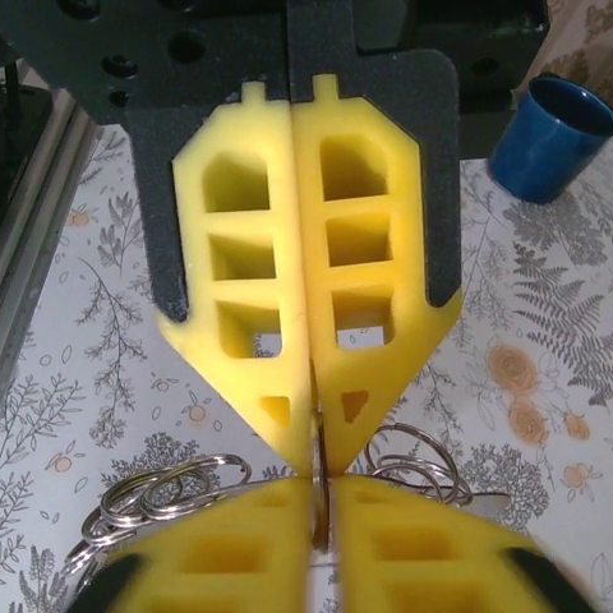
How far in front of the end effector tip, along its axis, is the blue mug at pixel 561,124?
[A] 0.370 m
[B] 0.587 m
A
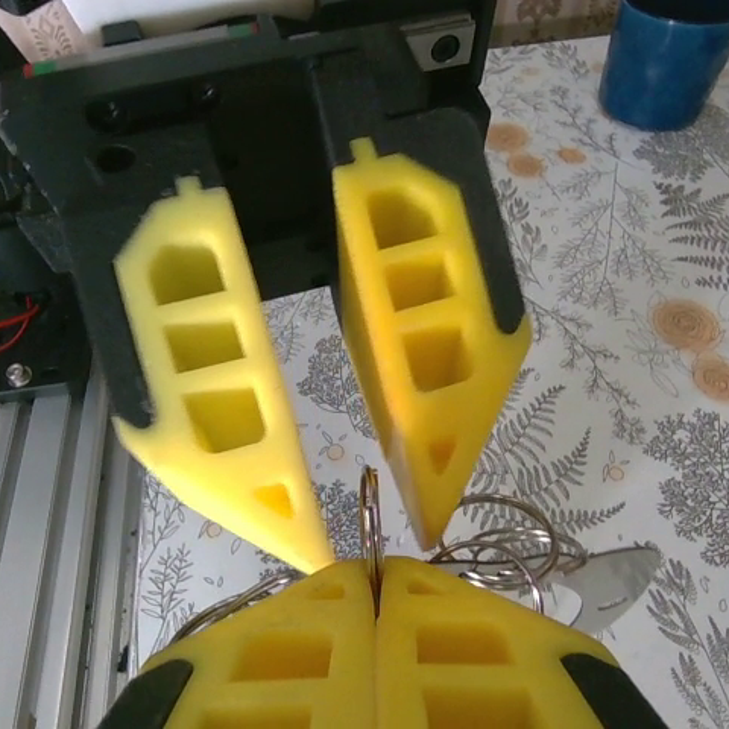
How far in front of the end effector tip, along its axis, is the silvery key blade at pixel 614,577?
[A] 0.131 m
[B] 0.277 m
A
